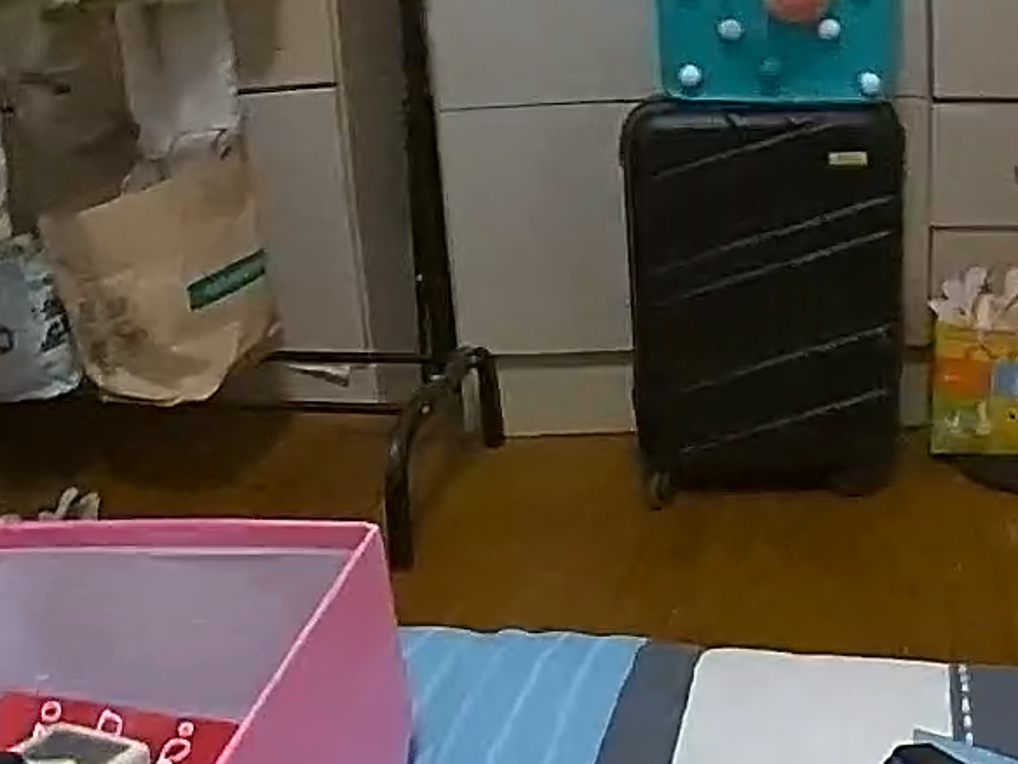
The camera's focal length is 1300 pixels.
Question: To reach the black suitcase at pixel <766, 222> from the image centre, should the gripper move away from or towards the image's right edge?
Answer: Towards

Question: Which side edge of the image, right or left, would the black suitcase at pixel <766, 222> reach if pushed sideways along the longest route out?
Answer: Left

